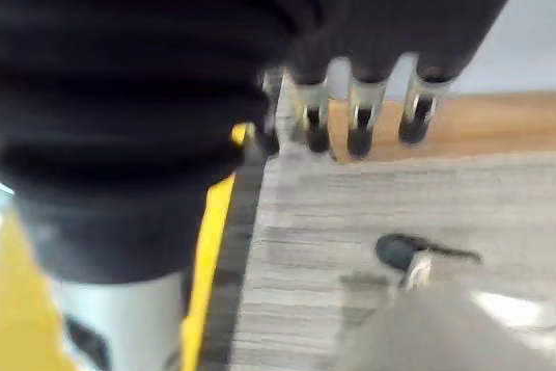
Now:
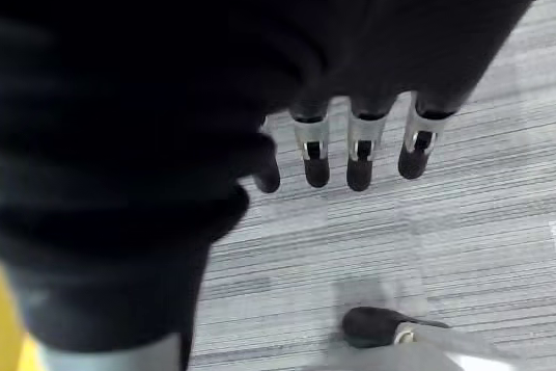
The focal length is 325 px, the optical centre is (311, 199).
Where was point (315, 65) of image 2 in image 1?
on the gripper
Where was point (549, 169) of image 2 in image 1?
out of view
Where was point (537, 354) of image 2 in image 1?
out of view
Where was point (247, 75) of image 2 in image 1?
on the gripper
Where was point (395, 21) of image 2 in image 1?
on the gripper
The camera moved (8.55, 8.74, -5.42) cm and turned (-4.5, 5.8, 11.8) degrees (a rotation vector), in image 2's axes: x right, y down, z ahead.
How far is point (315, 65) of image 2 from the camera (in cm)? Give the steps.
Match in image 1: it moves with the camera, so can't triangulate
Depth by eye: about 7.3 cm
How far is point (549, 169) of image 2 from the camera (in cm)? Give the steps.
Match in image 1: out of view, so can't triangulate
Depth by eye: about 54.9 cm
